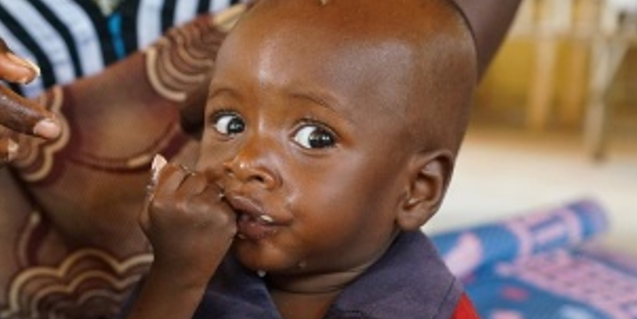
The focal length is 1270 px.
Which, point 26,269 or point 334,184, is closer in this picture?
point 334,184

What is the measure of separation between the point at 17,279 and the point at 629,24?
316cm

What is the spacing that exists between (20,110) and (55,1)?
462 mm

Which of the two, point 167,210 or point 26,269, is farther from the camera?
point 26,269

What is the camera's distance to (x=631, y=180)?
3336 mm

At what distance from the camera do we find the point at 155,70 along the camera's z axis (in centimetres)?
117

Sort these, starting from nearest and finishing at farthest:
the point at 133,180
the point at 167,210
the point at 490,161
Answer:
the point at 167,210, the point at 133,180, the point at 490,161

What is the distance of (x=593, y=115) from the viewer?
12.7 feet

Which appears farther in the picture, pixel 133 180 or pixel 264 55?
pixel 133 180

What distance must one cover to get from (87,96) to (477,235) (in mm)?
849

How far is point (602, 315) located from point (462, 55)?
0.90 meters

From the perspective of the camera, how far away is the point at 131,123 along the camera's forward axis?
116 centimetres

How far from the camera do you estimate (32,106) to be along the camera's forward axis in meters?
0.75

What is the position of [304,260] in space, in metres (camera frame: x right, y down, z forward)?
(-0.01, 0.06, 0.78)

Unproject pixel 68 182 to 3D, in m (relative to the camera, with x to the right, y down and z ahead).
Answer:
(-0.22, 0.02, 1.13)

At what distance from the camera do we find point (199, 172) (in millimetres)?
759

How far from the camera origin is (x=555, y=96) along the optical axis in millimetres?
5884

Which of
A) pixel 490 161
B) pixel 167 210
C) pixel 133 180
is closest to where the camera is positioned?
pixel 167 210

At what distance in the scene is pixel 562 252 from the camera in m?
1.96

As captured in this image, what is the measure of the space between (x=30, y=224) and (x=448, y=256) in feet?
2.53

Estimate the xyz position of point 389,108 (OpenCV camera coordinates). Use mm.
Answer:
(43, -31, 780)

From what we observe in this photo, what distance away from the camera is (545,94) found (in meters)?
5.07

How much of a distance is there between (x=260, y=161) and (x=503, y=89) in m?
5.41
